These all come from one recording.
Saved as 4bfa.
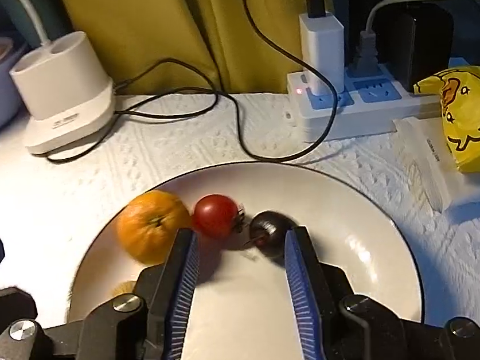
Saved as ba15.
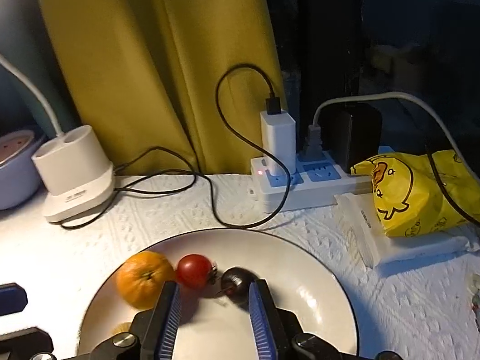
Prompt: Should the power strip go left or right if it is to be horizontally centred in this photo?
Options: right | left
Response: left

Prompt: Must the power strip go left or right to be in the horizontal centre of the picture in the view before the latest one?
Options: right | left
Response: left

